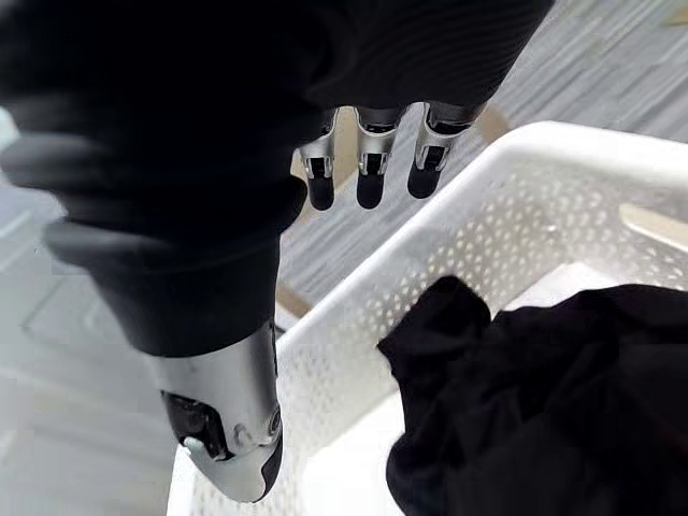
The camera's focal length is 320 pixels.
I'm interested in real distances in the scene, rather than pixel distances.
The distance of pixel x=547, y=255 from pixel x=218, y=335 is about 0.294 m.
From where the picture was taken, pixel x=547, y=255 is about 0.275 m away.
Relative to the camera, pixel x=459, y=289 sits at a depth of 0.278 m.
